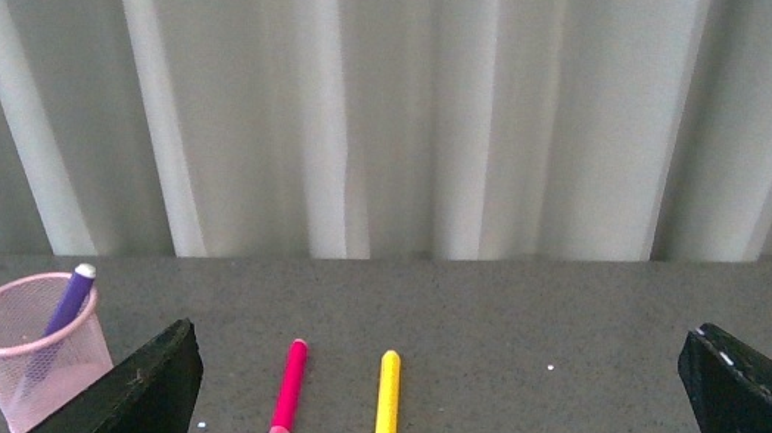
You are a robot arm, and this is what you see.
Can you tell me the distance from the gripper's fingers to the cup in meters? Answer in JSON. -> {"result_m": 0.399}
Check: the pink pen lies to the left of the end effector? Answer in JSON. -> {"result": true}
Should the arm shift up or down, in the image from its camera, to be aimed at the pink pen? Answer in JSON. -> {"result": "down"}
How far in front of the end effector tip, along its axis, is the pink pen in meters? Answer in JSON. -> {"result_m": 0.230}
